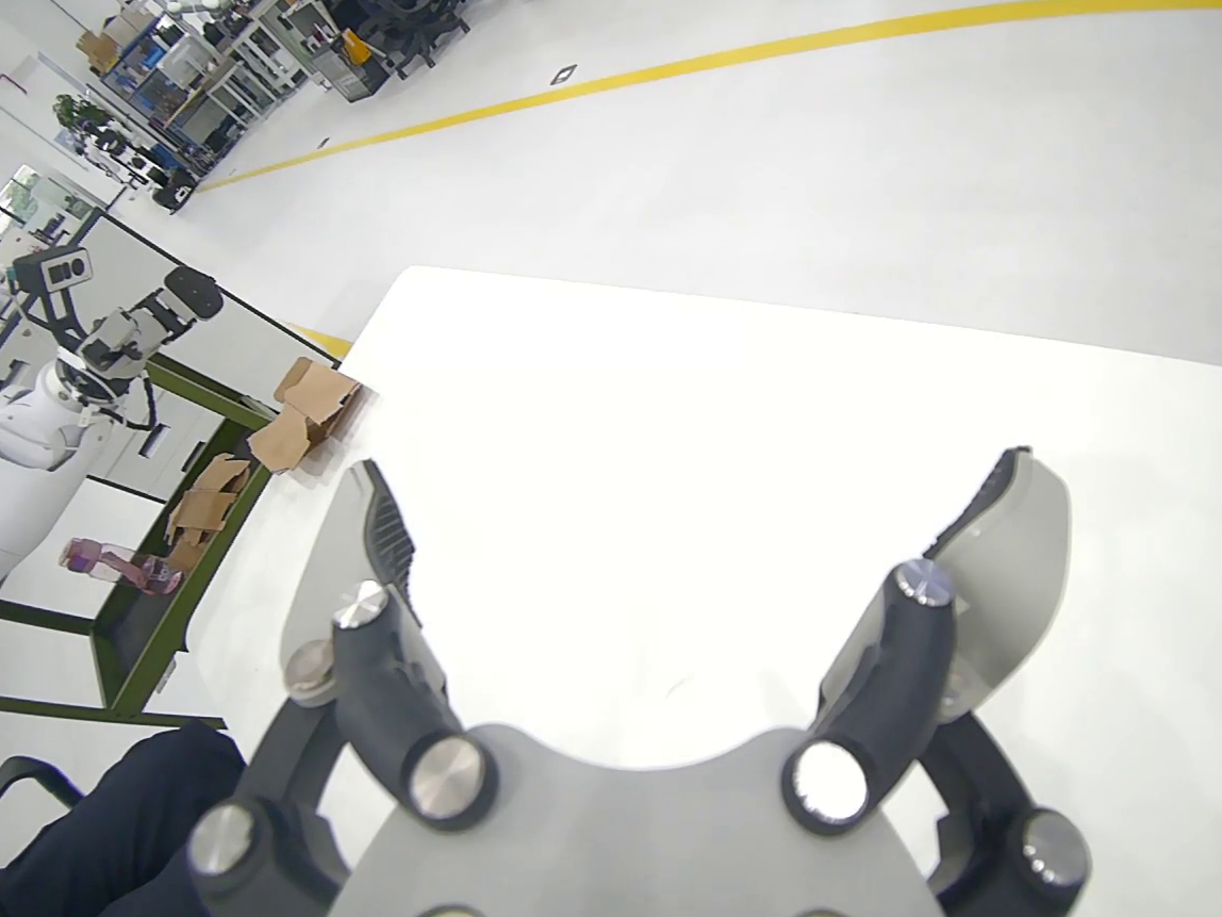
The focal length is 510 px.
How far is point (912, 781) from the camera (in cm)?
25.3
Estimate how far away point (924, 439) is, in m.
0.33
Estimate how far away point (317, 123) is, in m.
3.63
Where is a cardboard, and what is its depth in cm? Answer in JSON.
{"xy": [316, 393], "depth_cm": 63.8}
